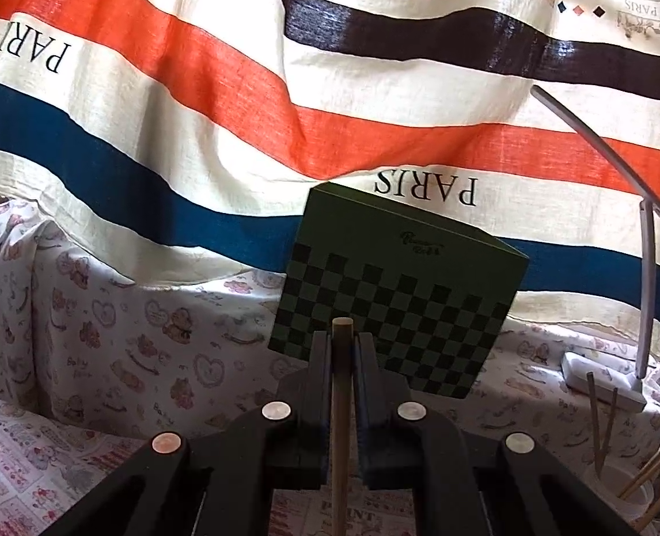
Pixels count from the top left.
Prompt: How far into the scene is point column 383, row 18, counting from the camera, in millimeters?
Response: 283 mm.

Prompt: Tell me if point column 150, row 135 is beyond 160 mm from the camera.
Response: Yes.

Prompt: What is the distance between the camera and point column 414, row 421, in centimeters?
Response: 7.2 cm.

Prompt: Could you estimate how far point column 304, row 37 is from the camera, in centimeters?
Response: 28.5 cm.

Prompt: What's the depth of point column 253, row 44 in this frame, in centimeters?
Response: 24.5 cm.

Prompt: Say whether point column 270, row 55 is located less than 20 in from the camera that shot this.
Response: Yes.

